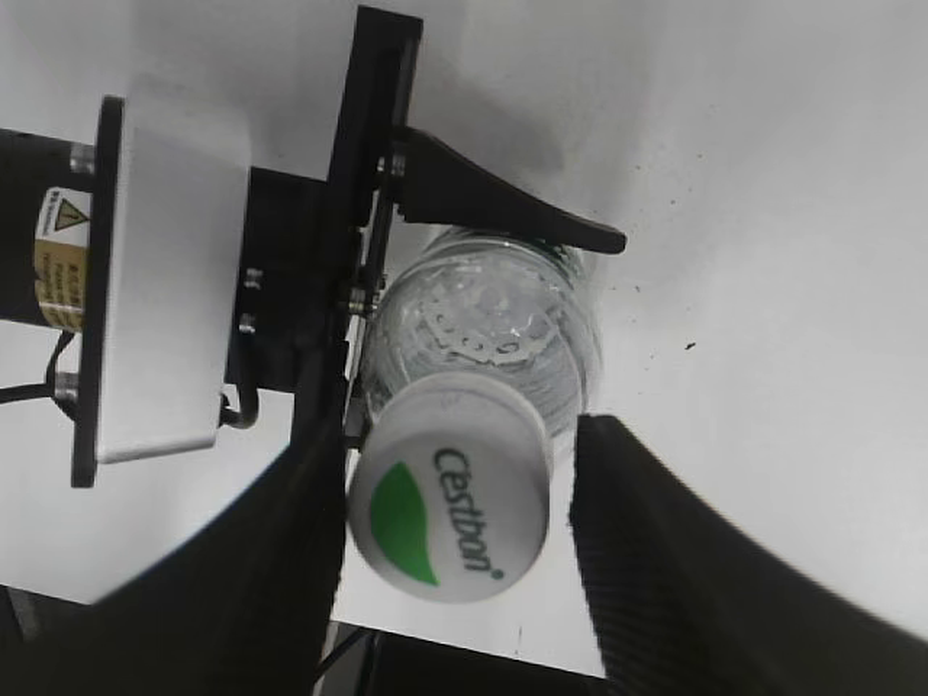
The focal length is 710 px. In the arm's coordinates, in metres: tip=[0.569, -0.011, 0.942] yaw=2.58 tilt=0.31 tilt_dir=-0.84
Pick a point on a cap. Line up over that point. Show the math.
Cap: at (451, 500)
Going straight down, the gripper lands at: (461, 470)
Gap right in the image ≈ 0.003 m
Gap up in the image ≈ 0.003 m
Image right, in the arm's axes = (cos(yaw), sin(yaw)) = (cos(2.58), sin(2.58)) = (-0.846, 0.533)
Image up, in the arm's axes = (-sin(yaw), cos(yaw)) = (-0.533, -0.846)
Move = gap right × image right + gap up × image up = 0.003 × (-0.846, 0.533) + 0.003 × (-0.533, -0.846) = (-0.004, -0.001) m
New position = tip + move = (0.569, -0.011) + (-0.004, -0.001) = (0.565, -0.012) m
Distance to move = √((-0.004)² + (-0.001)²) = 0.004 m
Lined up before moving (within 0.02 m)? 0.004 < 0.02, so yes
